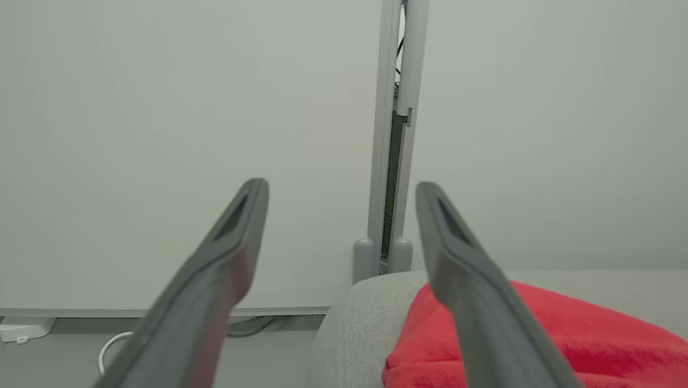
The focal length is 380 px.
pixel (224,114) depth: 641 millimetres
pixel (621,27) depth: 617 millimetres
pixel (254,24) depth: 589 millimetres
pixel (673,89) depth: 667 millimetres
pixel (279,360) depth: 779 millimetres
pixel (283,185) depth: 700 millimetres
